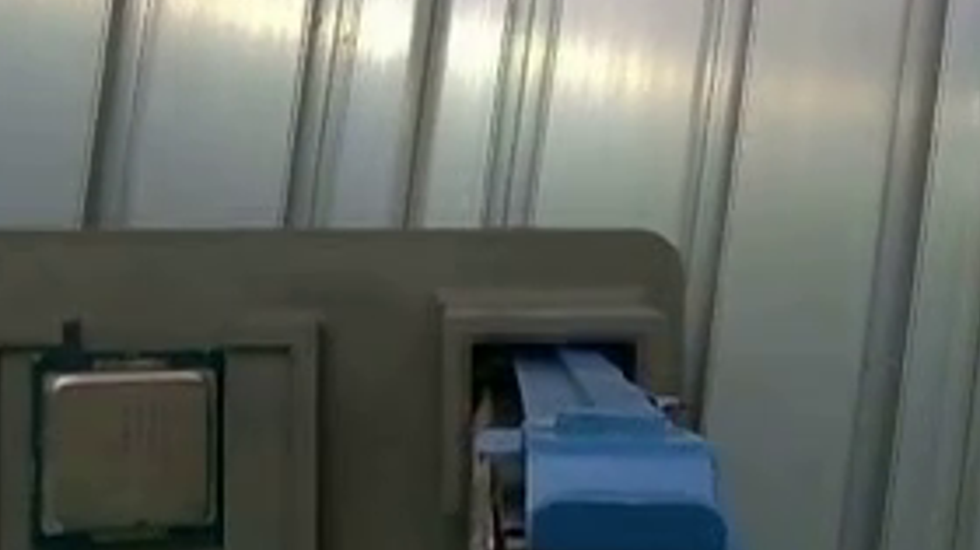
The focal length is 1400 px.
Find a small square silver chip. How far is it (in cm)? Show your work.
Pixel: (127, 453)
Edge pixels: (43, 451), (211, 451)
Apparent span = 211 − 43 = 168 px
Physical span ≈ 3.1 cm
Depth = focal length × physical span / apparent span = 1400 × 3.1 / 168 = 25.8 cm
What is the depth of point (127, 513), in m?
0.260
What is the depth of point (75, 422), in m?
0.259
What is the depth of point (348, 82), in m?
0.282
